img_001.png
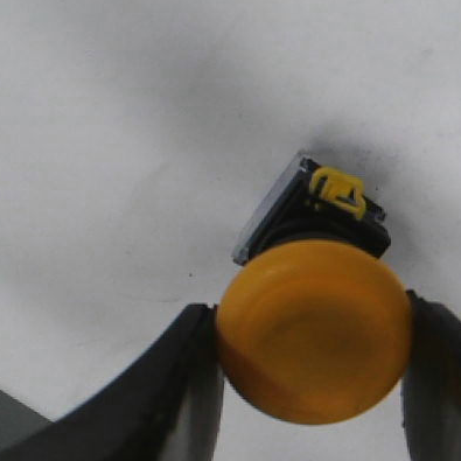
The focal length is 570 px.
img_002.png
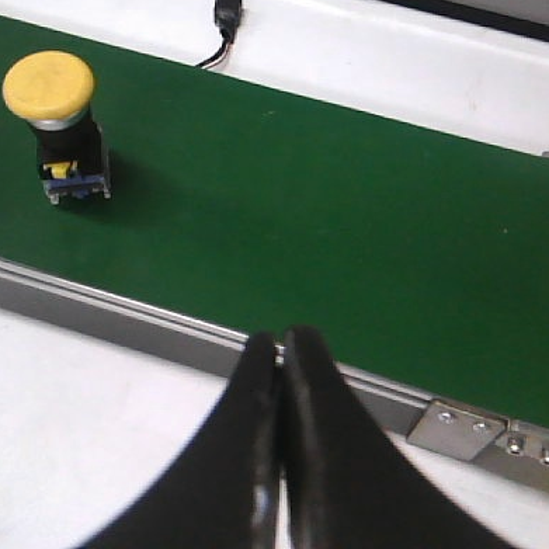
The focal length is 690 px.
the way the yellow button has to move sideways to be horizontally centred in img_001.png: left.
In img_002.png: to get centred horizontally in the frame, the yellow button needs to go right.
